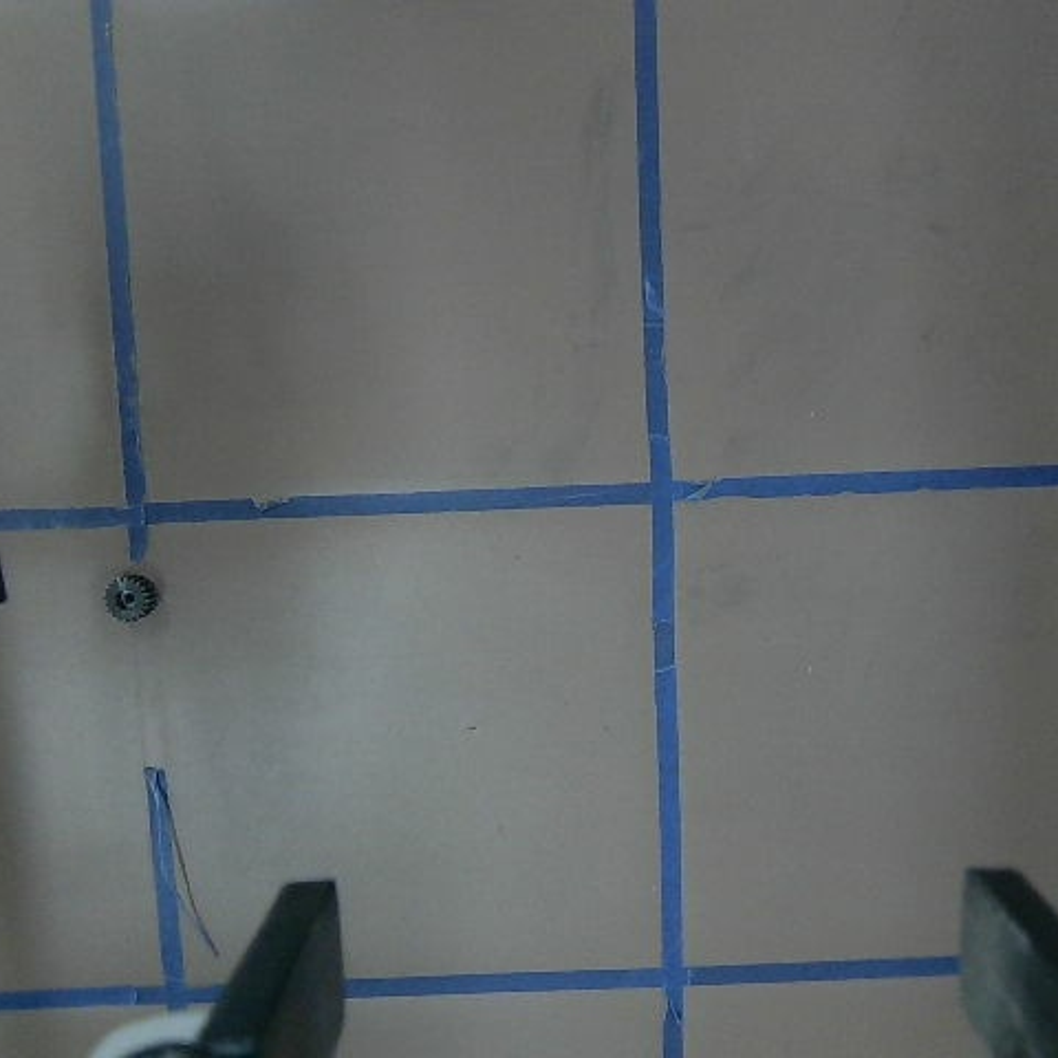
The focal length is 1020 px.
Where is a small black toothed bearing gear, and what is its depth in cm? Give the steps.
Position in the image: (131, 596)
Opposite edges: (112, 614), (149, 577)
Apparent size = sqrt((149 - 112)^2 + (614 - 577)^2) = 52 px
Actual size ≈ 2.5 cm
Distance = focal length * actual size / apparent size = 1020 * 2.5 / 52 = 49.0 cm
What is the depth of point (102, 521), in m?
0.480
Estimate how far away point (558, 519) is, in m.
0.482
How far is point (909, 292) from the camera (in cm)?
47.1
